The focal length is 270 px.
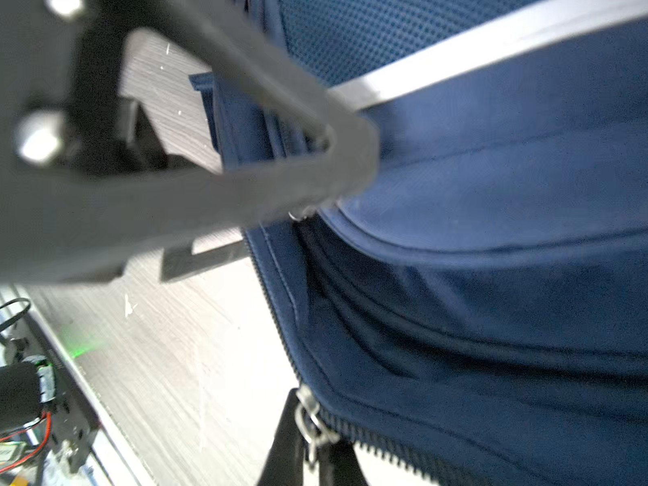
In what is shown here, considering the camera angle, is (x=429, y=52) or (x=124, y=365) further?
(x=124, y=365)

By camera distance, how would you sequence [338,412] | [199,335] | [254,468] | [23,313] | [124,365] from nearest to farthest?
[338,412], [254,468], [199,335], [124,365], [23,313]

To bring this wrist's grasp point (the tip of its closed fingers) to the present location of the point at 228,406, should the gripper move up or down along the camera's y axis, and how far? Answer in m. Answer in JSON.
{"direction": "down", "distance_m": 0.073}

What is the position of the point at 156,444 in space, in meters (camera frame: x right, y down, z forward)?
(-0.156, 0.176, 0.246)

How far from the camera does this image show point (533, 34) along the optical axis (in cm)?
7.1

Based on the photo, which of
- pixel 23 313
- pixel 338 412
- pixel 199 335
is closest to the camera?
pixel 338 412

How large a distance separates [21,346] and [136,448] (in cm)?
21.6

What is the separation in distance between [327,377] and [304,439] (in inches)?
1.27

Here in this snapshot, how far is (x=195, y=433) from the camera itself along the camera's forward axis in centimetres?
22.8

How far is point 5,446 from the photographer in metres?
0.27

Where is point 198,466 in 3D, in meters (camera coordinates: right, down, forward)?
(-0.106, 0.177, 0.225)

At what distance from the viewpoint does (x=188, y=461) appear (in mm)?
229

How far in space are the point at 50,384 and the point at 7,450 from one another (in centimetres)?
6.6

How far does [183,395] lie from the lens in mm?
236

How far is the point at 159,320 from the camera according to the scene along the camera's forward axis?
0.827ft

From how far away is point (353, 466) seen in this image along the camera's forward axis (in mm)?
61

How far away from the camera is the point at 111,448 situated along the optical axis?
0.879 ft

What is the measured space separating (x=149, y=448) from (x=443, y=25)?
0.35 metres

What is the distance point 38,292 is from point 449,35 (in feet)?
1.64

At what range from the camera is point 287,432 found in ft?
0.23

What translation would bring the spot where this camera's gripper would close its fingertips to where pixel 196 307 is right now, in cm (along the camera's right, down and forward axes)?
(-10.7, 0.2, 14.1)

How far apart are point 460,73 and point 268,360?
0.645 feet

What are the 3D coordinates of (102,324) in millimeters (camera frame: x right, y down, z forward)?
(-240, 83, 286)

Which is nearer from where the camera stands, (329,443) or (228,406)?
(329,443)

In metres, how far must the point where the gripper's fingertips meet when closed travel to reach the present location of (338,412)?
0.01

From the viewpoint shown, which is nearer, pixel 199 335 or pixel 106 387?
pixel 199 335

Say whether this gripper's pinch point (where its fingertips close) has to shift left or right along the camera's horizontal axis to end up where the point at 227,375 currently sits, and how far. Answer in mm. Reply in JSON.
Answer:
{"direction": "left", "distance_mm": 74}
